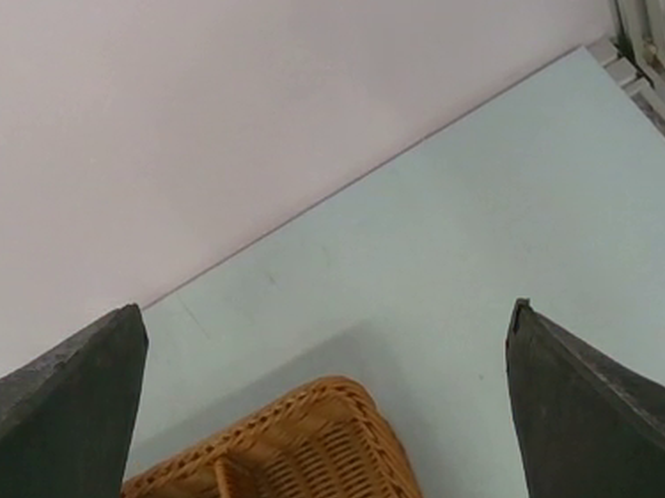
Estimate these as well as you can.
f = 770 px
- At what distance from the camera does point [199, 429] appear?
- 653 millimetres
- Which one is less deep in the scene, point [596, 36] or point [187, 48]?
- point [187, 48]
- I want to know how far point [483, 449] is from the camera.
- 538 millimetres
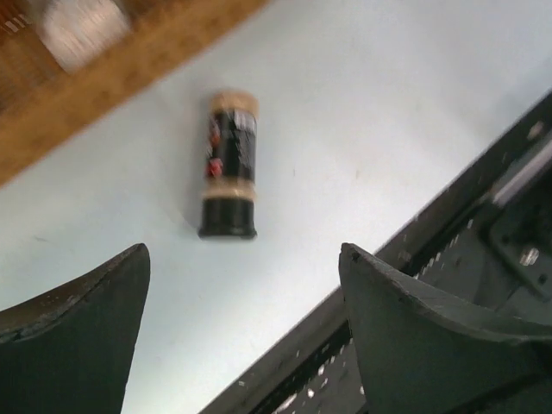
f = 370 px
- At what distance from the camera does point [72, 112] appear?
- 249 millimetres
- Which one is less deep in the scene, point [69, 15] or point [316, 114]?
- point [69, 15]
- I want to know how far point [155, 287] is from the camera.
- 265 millimetres
